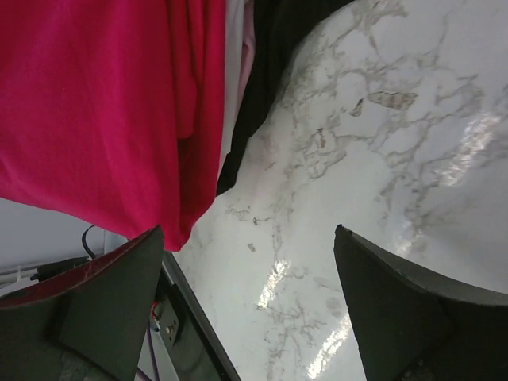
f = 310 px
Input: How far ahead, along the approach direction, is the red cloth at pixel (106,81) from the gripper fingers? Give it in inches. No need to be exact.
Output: 3 inches
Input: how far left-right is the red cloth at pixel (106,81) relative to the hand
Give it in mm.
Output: left: 81 millimetres
